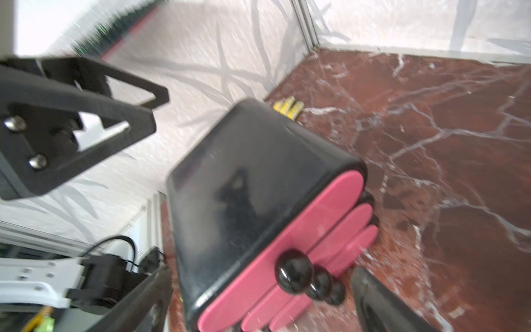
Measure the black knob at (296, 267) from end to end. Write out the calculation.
Real size ~ 2.8 cm
Edges: (280, 287), (306, 256)
Size in the image = sqrt((306 - 280)**2 + (287 - 256)**2) = 40 px
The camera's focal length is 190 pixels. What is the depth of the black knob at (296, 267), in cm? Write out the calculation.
Distance from the camera = focal length * real size / size in the image = 190 * 2.8 / 40 = 13.3 cm
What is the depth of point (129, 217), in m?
0.67
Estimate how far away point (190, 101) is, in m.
0.58
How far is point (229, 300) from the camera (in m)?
0.15
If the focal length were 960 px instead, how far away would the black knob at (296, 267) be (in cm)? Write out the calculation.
Distance from the camera = focal length * real size / size in the image = 960 * 2.8 / 40 = 67.2 cm
